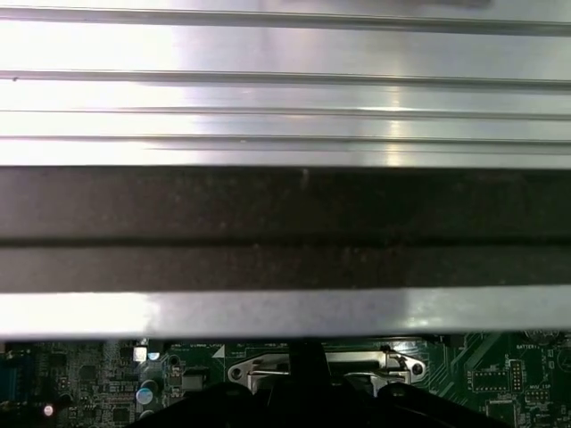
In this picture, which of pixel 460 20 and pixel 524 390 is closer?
pixel 524 390

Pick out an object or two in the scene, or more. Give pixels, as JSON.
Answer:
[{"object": "case wall", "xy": [286, 232]}]

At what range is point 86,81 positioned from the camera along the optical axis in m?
0.21

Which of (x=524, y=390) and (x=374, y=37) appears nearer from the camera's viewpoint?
(x=524, y=390)

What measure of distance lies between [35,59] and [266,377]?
0.749 ft

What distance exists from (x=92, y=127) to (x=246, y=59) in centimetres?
10.1

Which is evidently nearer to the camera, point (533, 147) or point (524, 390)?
point (524, 390)

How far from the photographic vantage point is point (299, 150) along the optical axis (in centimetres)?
21.4

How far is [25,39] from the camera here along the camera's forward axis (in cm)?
21.1

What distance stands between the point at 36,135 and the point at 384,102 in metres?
0.21

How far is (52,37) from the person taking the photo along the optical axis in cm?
21.2

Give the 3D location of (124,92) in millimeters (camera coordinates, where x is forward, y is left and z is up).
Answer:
(210, 97, 76)

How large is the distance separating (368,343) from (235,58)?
0.599 feet

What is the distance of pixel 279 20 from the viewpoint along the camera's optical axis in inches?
8.63

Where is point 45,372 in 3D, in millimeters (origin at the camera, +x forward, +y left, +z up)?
(176, 121, -78)

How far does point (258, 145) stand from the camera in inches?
8.36

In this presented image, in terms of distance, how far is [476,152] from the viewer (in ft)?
0.72

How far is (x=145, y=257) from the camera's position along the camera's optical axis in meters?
0.04
